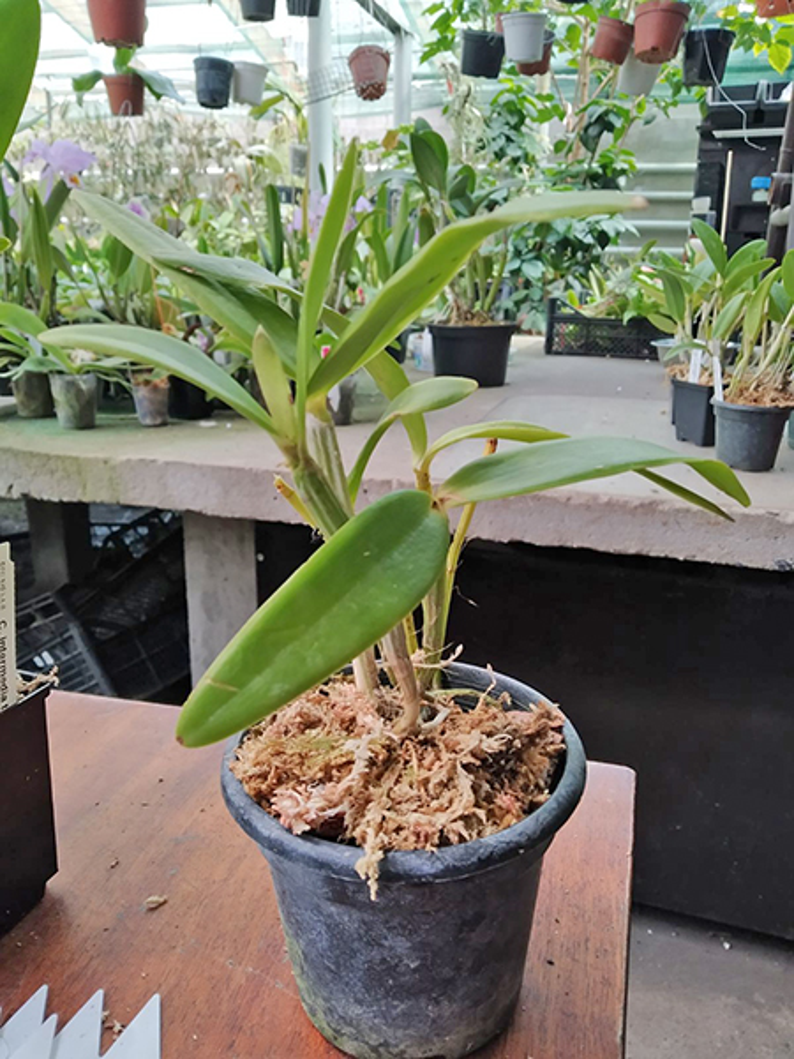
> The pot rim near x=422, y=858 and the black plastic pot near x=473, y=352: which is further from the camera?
the black plastic pot
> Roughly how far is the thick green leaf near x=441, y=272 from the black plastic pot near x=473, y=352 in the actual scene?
about 128.3 centimetres
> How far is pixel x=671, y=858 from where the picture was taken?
about 114.5 centimetres
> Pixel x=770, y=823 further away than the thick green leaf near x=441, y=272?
yes
